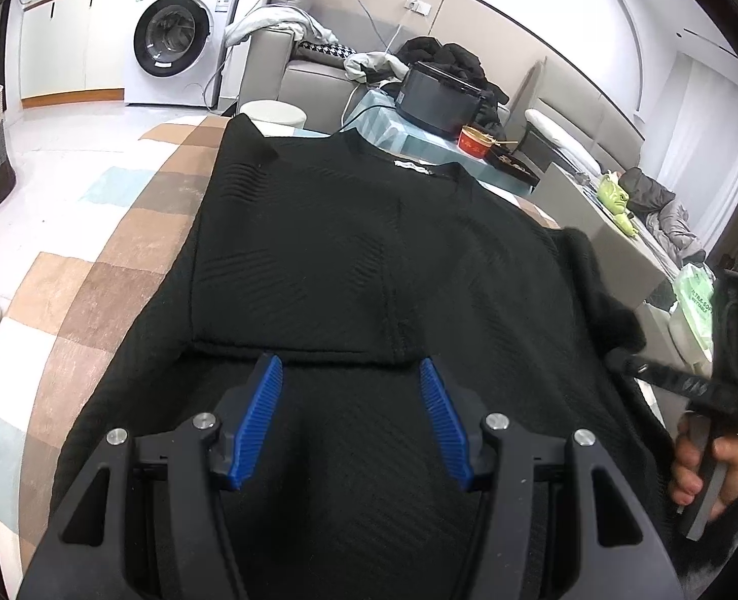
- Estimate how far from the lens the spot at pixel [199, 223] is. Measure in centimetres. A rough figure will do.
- 19 centimetres
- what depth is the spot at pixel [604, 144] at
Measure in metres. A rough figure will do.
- 2.47 metres
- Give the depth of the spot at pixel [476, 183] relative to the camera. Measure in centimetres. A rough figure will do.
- 42 centimetres
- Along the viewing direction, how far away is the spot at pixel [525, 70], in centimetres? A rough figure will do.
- 196 centimetres
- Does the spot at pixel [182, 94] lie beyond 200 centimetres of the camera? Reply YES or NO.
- NO
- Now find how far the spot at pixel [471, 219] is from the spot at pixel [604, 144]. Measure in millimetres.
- 3691 millimetres
